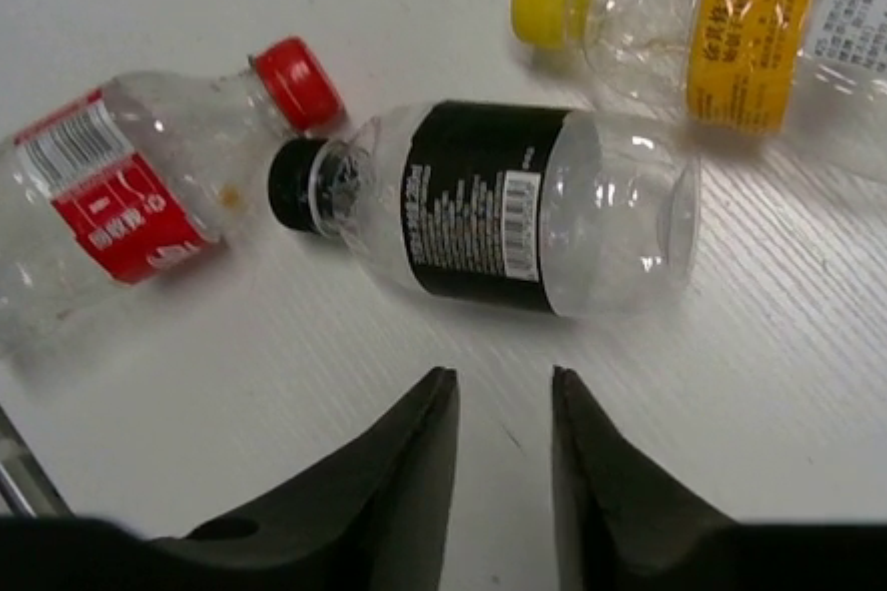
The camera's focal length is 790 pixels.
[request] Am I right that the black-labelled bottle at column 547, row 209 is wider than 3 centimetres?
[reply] Yes
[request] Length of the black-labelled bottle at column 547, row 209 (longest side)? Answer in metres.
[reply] Somewhere around 0.137 metres.
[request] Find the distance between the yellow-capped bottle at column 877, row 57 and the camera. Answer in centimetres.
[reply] The camera is 20.0 centimetres from the yellow-capped bottle at column 877, row 57.
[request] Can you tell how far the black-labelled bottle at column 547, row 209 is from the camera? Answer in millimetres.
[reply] It's roughly 207 millimetres from the lens.
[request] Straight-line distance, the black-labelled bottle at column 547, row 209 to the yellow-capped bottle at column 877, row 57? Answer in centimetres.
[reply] That's roughly 9.3 centimetres.
